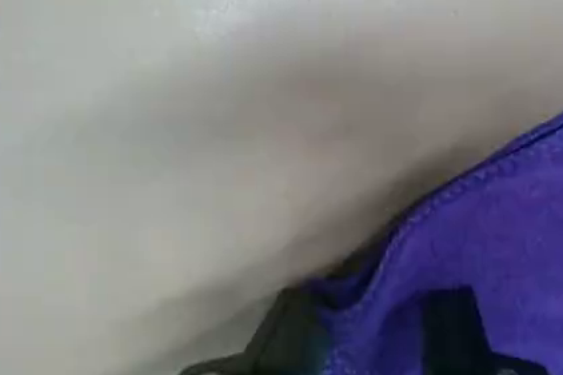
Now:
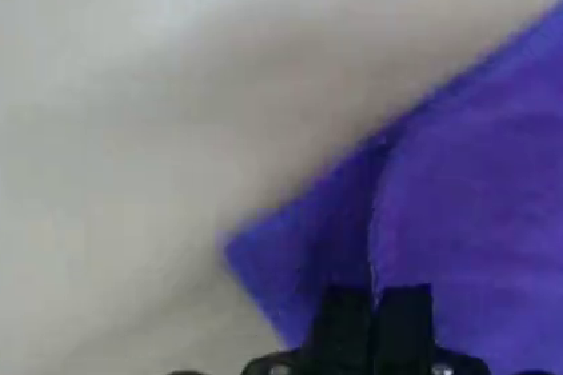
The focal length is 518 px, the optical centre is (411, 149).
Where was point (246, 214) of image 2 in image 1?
[294, 270]
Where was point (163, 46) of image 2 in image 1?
[220, 80]
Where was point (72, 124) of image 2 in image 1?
[115, 161]
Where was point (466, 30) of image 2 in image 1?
[553, 78]
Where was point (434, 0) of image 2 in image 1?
[520, 44]
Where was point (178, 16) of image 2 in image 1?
[238, 49]
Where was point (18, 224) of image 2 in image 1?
[47, 266]
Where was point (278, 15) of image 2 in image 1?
[347, 52]
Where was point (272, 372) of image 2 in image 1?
on the gripper
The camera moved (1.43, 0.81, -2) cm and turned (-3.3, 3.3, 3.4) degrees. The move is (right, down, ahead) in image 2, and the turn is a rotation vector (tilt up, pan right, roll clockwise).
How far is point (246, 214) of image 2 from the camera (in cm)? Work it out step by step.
Same point in image 1: (294, 270)
Lens distortion: small
Without the rotation = (294, 270) rotated by (3.3, -3.3, -3.4) degrees = (270, 248)
Disparity in y = 248 - 214 = 34 px
Pixels from centre = 248 - 149 = 99 px
Depth = (focal length * move down - pixels from centre * move ahead) / disparity = (518 * 0.81 - 99 * (-2)) / 34 = (419.58 - (-198)) / 34 = 617.58 / 34 = 18.2 cm
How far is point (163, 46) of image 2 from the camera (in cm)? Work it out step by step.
Same point in image 1: (220, 80)
Lens distortion: small
Without the rotation = (220, 80) rotated by (3.3, -3.3, -3.4) degrees = (179, 60)
Disparity in x = 179 - 163 = 16 px
Pixels from centre = 179 - 411 = -232 px
Depth = (focal length * move right - pixels from centre * move ahead) / disparity = (518 * 1.43 - (-232) * (-2)) / 16 = (740.74 - 464) / 16 = 276.74 / 16 = 17.3 cm
